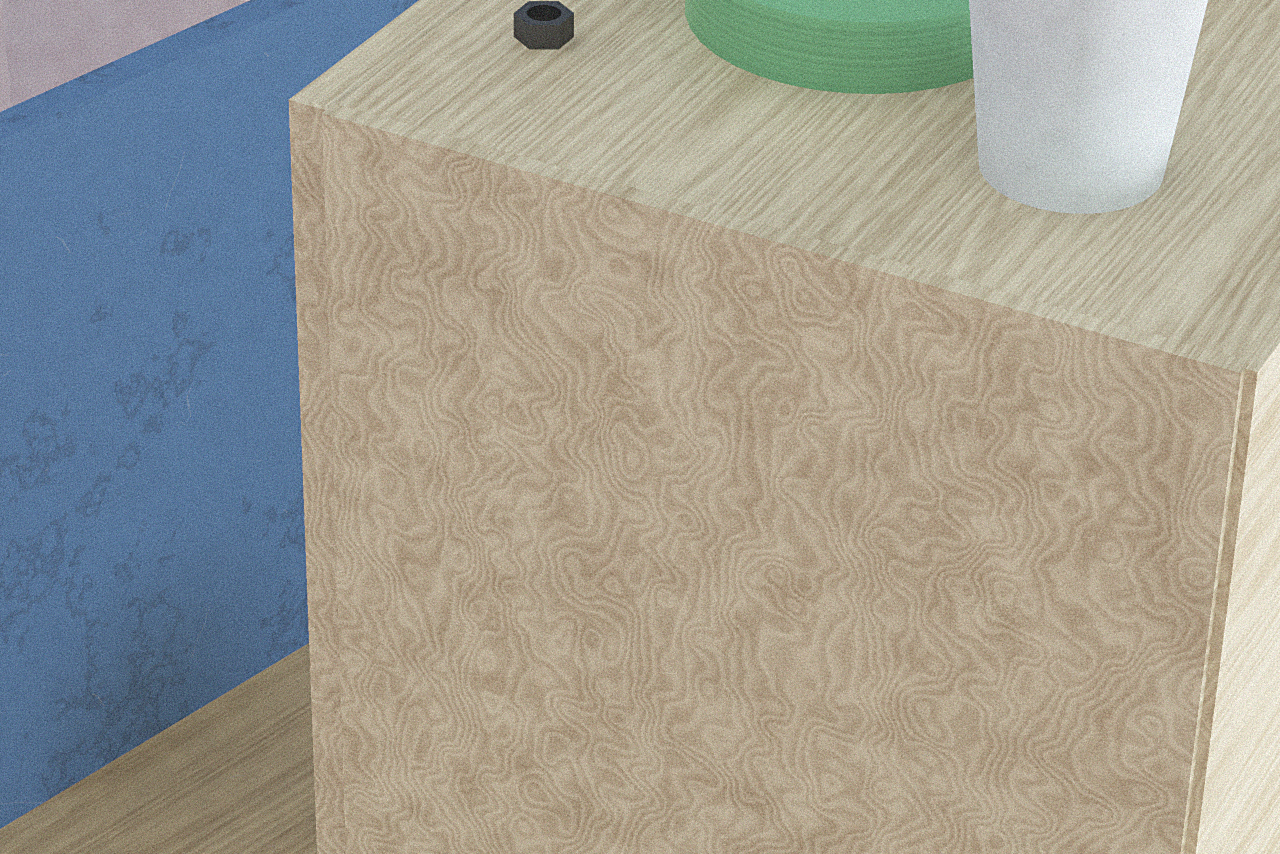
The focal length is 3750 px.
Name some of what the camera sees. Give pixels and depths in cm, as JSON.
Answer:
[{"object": "nut", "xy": [543, 25], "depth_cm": 113.7}]

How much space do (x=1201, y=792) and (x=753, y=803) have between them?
0.496 feet

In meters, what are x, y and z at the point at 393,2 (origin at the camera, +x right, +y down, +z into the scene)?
(-0.119, -0.205, 1.813)

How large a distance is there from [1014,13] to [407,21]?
0.705 feet

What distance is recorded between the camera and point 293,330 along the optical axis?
6.074 feet

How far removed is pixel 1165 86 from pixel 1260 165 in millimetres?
59

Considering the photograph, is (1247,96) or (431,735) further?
(431,735)

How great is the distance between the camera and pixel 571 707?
117.5cm

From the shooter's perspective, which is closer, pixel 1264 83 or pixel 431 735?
pixel 1264 83

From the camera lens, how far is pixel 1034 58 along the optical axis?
3.397ft

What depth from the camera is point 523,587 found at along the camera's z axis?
1.159 meters

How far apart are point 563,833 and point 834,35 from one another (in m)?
0.276

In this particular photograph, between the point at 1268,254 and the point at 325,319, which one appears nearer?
the point at 1268,254

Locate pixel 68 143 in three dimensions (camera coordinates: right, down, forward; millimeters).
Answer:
(-256, -127, 1681)

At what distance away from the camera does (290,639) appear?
6.385 ft

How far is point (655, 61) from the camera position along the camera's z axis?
113.7 centimetres

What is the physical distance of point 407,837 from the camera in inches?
48.85

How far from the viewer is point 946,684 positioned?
1096 millimetres
